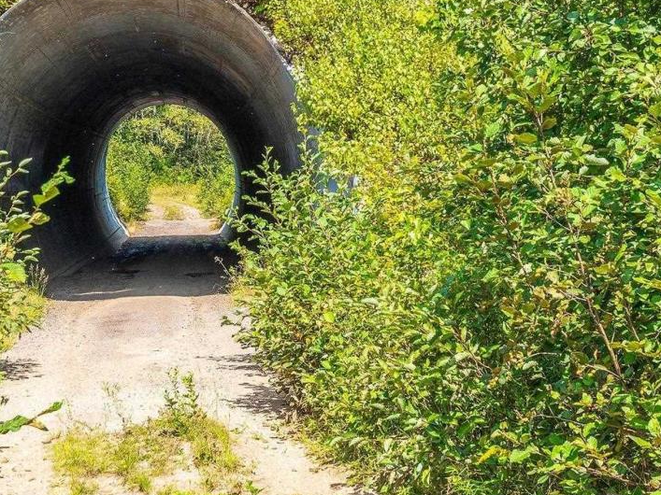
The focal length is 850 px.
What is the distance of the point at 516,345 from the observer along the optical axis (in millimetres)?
6212

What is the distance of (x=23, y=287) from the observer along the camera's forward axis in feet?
49.6

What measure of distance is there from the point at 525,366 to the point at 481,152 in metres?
1.48

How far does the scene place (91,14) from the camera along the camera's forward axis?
58.1 feet

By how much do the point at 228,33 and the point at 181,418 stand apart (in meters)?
10.4

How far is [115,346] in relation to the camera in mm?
14510

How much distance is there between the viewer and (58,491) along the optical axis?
27.3 ft

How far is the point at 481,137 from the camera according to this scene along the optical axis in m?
6.02

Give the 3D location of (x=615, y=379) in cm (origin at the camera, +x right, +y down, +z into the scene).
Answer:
(175, 80, 557)

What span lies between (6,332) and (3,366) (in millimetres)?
6047

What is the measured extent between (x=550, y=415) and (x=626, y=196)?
1.67 meters

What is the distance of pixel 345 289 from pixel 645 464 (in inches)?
175

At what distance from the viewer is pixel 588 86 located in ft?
20.1

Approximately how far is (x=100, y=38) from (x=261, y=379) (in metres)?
11.0

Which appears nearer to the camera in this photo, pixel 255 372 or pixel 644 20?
pixel 644 20

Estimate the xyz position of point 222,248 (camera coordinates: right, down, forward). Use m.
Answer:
(-3.81, 0.02, 29.60)

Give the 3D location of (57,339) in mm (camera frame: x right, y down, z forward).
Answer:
(-4829, 1618, 14895)

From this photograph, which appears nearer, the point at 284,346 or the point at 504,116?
the point at 504,116

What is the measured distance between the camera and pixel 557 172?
5.97m

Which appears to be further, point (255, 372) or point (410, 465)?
point (255, 372)

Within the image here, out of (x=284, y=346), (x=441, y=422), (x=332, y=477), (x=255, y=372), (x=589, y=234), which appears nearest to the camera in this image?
(x=589, y=234)

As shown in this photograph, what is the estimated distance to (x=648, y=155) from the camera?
5.49 m

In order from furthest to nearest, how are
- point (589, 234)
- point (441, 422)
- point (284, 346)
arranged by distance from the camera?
point (284, 346), point (441, 422), point (589, 234)
